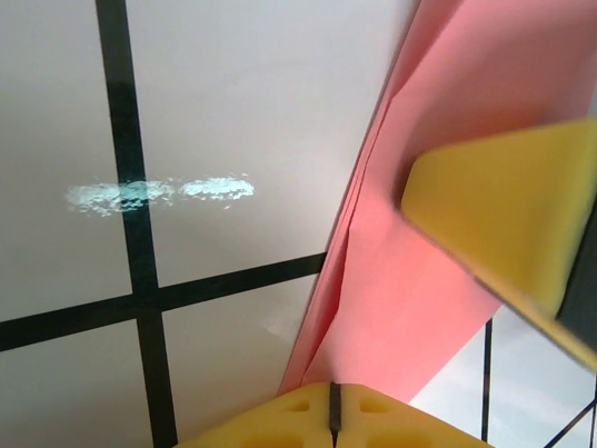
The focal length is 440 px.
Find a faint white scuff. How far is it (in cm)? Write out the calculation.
Position in the image: (103, 199)
Opposite edges: (68, 201), (253, 189)
Apparent size = sqrt((253 - 68)**2 + (201 - 189)**2) = 185 px
Real size ~ 2.9 cm
Depth = focal length * real size / apparent size = 440 * 2.9 / 185 = 6.9 cm
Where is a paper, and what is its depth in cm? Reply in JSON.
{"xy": [501, 53], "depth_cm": 12.1}
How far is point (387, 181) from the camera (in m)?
0.099
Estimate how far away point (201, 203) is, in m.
0.072
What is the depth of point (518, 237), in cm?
7.7
